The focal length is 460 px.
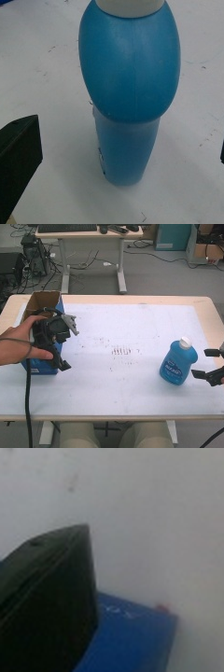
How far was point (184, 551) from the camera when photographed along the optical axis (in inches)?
11.46

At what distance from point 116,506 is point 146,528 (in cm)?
2.3

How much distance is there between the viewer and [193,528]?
28.7 centimetres

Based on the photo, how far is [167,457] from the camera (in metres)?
0.29

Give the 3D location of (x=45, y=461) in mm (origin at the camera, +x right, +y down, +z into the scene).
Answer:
(-40, -63, 313)

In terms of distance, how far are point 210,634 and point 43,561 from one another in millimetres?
225

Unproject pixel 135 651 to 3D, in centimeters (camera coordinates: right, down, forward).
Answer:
(1.2, 4.5, 23.9)

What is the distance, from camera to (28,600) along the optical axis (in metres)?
0.08

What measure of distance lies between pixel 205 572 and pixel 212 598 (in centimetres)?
1.7

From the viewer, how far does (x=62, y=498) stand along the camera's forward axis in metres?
0.31

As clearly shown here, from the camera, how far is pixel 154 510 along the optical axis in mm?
294

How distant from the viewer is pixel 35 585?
0.08 metres

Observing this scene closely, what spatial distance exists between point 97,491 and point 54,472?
3.0 centimetres

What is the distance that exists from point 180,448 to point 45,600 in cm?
22.0

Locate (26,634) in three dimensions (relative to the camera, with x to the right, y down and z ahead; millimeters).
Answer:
(-12, 11, 78)

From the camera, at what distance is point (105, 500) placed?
0.30 m

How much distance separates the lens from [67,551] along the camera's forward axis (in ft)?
0.29
